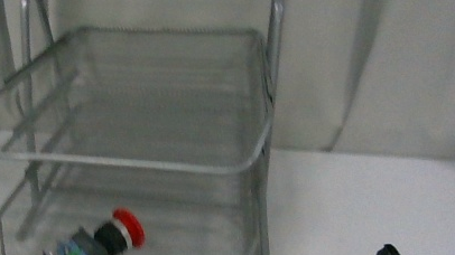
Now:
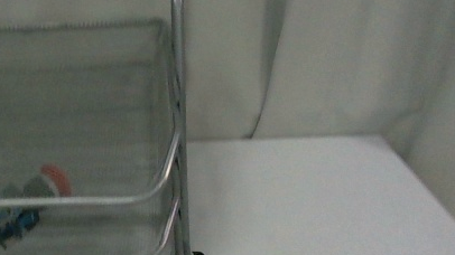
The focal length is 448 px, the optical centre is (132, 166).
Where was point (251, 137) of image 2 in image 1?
[330, 149]
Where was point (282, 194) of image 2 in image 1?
[357, 203]
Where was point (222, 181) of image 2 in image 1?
[298, 186]
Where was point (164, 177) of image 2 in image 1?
[253, 154]
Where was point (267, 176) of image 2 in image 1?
[343, 186]
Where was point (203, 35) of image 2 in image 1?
[294, 48]
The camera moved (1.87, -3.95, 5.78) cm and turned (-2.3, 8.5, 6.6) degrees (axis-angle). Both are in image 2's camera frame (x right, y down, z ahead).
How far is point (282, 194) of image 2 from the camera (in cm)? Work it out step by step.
In image 1: (357, 203)
Lens distortion: small
Corrected for the turn = (357, 203) rotated by (2.3, -8.5, -6.6) degrees = (280, 162)
Disparity in y = 162 - 194 = -32 px
Pixels from centre = 162 - 166 = -4 px
Depth = (focal length * move down - pixels from centre * move ahead) / disparity = (448 * (-3.95) - (-4) * 5.78) / (-32) = (-1769.6 - (-23.12)) / (-32) = -1746.48 / (-32) = 54.6 cm
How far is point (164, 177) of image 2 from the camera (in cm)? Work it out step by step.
In image 1: (253, 154)
Lens distortion: small
Corrected for the turn = (253, 154) rotated by (2.3, -8.5, -6.6) degrees = (181, 127)
Disparity in y = 127 - 177 = -50 px
Pixels from centre = 127 - 166 = -39 px
Depth = (focal length * move down - pixels from centre * move ahead) / disparity = (448 * (-3.95) - (-39) * 5.78) / (-50) = (-1769.6 - (-225.42)) / (-50) = -1544.18 / (-50) = 30.9 cm
